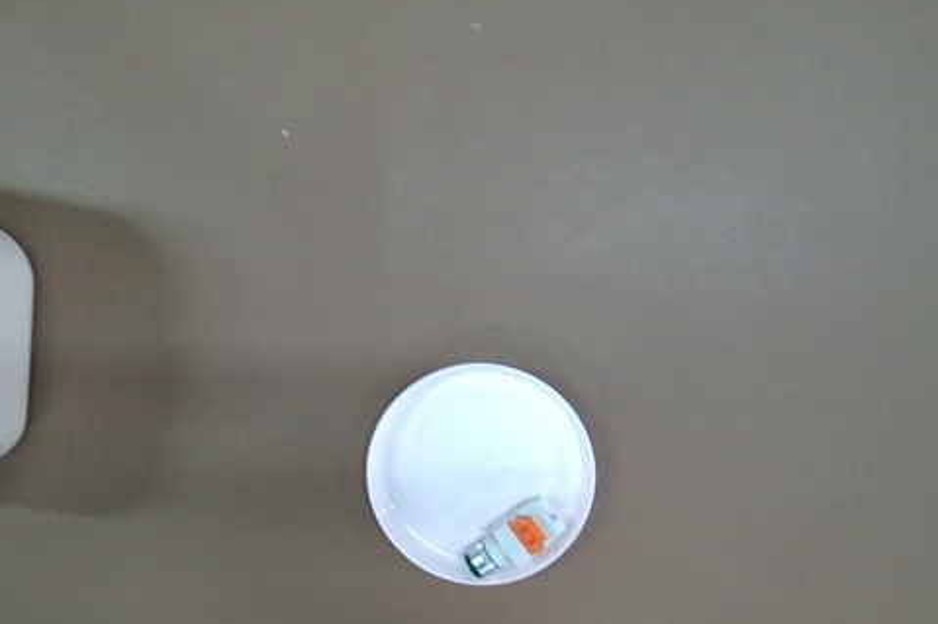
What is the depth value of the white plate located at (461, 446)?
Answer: 61.8 cm
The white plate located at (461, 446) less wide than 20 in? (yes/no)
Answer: yes
